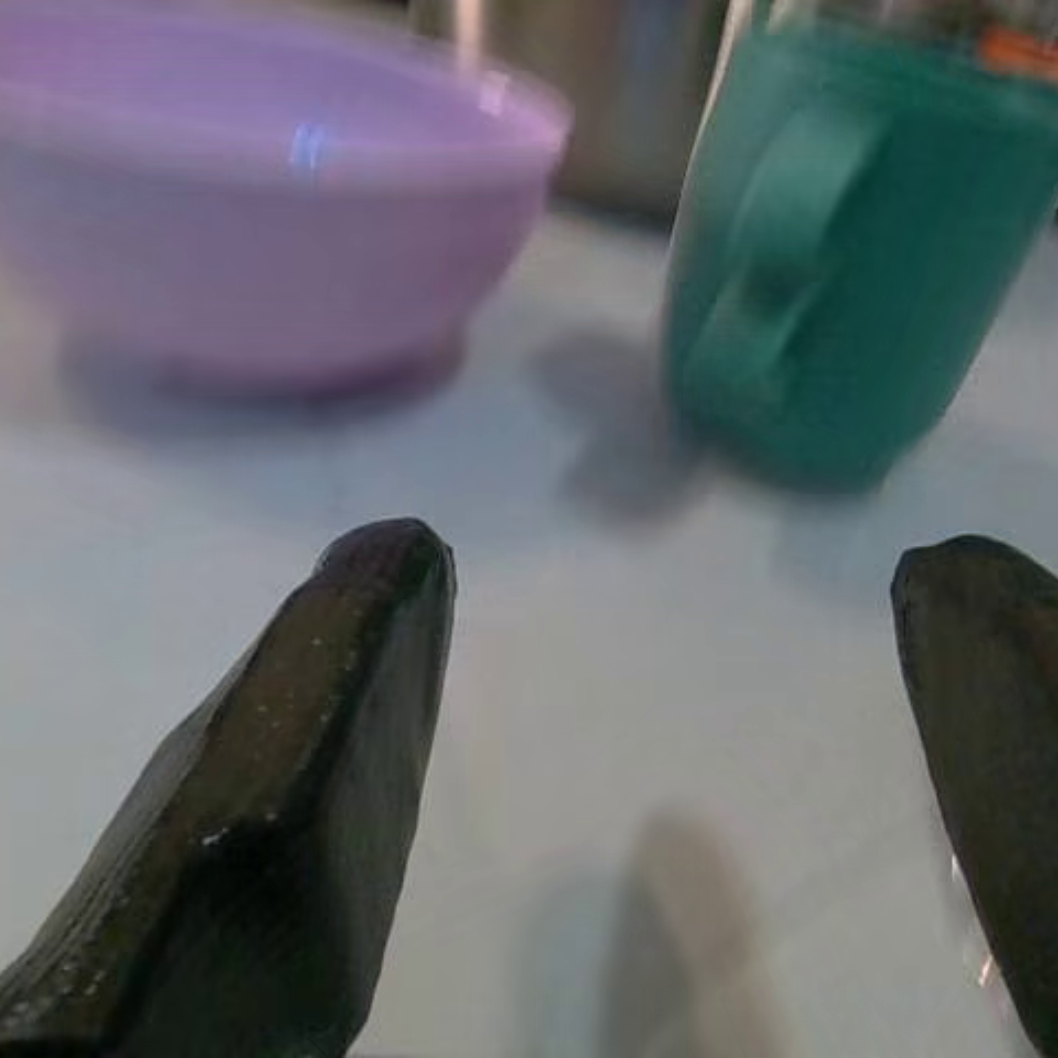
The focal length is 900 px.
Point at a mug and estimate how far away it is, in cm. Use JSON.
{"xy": [840, 265], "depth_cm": 16.6}
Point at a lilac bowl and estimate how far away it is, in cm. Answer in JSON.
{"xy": [203, 199], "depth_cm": 14.7}
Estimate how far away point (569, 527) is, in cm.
18.7
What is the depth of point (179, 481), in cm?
17.6
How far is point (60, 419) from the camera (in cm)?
18.5
